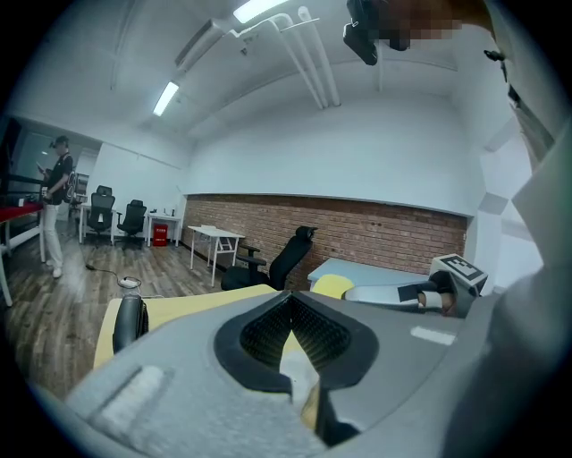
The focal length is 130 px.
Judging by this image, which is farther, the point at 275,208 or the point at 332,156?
the point at 275,208

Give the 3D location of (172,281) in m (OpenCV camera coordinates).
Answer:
(-1.618, 0.789, 1.459)

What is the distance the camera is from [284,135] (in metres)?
1.793

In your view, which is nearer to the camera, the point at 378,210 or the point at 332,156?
the point at 378,210

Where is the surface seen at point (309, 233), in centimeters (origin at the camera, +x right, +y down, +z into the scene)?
(21.2, 7.9, 130.3)

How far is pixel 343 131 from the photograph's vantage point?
4.585ft

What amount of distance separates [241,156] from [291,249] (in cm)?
186.8

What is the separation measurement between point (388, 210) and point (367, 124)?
3.483 ft

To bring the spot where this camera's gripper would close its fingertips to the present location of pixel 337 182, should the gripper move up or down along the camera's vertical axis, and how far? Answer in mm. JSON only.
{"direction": "up", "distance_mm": 528}

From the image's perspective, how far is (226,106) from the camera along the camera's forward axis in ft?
6.657

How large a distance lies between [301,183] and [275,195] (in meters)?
0.449

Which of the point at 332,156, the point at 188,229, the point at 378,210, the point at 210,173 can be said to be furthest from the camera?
the point at 188,229

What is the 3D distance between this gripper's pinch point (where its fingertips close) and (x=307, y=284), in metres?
1.621

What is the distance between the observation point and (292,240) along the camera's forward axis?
5.126 ft

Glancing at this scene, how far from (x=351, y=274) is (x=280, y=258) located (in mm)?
768

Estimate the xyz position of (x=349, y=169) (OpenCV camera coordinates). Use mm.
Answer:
(672, -612, 1352)

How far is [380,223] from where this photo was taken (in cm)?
127.7

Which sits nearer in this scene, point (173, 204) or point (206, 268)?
point (206, 268)

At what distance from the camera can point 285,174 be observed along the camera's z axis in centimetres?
172.0

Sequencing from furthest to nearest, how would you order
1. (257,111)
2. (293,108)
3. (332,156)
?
1. (257,111)
2. (293,108)
3. (332,156)

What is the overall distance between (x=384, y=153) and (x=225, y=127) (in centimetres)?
329.6

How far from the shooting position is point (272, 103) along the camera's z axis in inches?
75.96

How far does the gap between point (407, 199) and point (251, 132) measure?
2.579 m

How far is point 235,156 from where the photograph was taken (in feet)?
7.447

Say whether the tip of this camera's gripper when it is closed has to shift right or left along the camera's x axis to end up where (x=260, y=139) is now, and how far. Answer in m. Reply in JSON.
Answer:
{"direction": "left", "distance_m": 0.466}

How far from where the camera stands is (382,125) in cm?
117.7

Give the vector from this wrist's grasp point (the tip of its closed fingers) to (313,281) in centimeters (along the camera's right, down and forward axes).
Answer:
(14.2, 28.2, 64.8)
